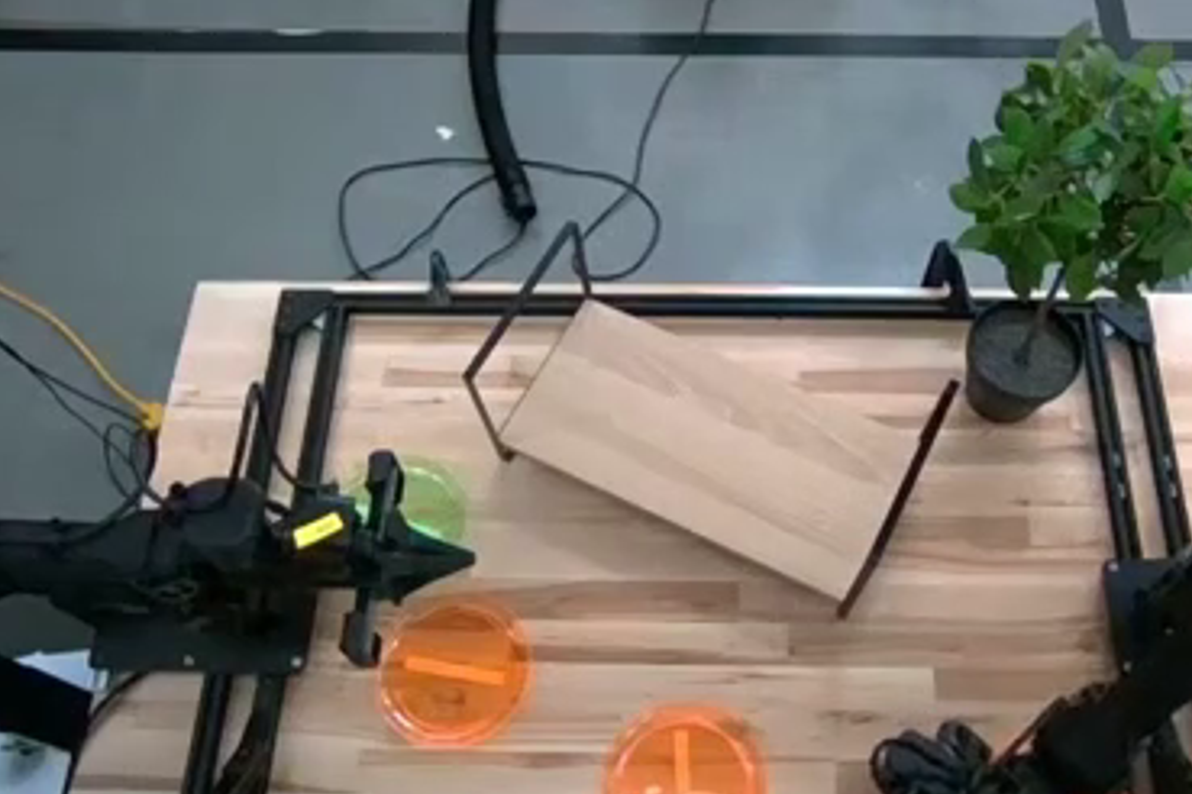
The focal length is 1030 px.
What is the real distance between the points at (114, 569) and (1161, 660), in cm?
81.6
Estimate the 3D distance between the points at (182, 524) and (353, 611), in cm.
14.4
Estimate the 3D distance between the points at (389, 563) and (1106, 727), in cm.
57.3
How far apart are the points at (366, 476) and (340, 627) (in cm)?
13.3
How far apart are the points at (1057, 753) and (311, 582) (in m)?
0.611
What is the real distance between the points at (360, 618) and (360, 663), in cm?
4.1
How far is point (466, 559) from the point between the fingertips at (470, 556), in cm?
0.7
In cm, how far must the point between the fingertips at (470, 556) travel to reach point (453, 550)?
1.5
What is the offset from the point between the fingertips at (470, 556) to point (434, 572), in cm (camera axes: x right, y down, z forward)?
-3.0, 1.4, -0.3
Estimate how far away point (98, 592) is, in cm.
92.8
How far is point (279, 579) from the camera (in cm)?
85.9
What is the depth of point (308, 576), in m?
0.857
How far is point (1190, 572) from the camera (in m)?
0.894
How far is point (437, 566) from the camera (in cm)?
86.9
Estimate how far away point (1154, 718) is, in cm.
72.6
